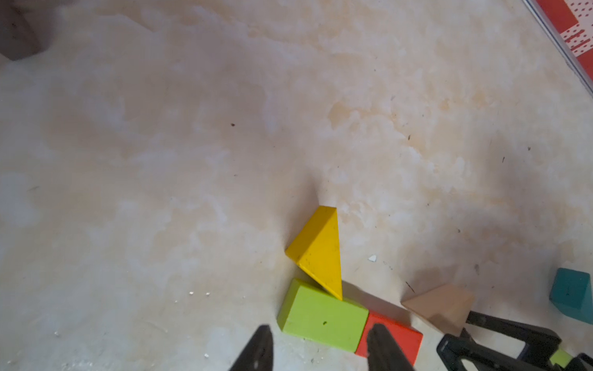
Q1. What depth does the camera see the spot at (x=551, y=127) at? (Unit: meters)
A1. ~0.293 metres

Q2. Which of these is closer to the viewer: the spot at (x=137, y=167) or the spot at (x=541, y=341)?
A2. The spot at (x=137, y=167)

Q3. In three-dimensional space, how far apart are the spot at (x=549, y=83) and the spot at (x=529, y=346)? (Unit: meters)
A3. ~0.282 metres

